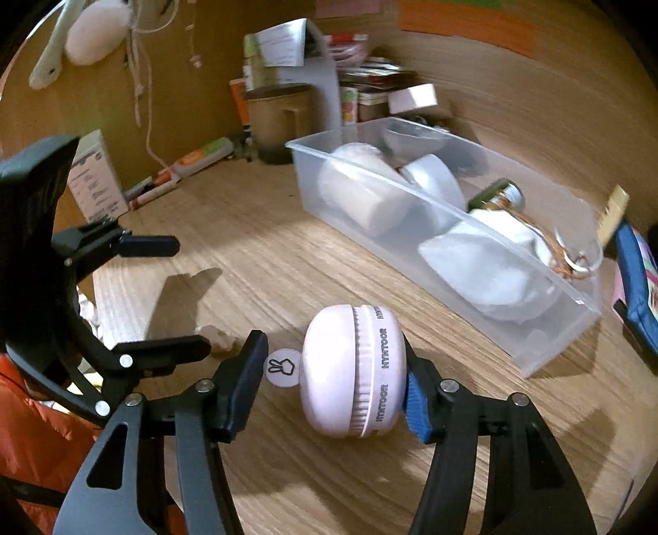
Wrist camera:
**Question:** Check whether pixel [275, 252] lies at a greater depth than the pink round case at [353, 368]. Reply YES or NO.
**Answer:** YES

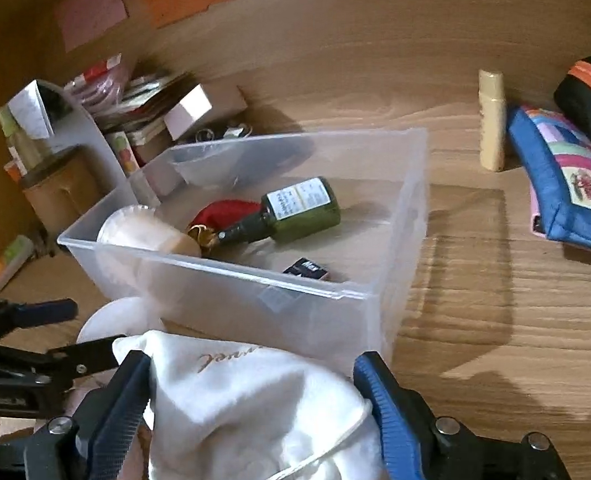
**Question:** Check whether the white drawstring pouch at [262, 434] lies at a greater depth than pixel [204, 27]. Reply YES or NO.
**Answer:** NO

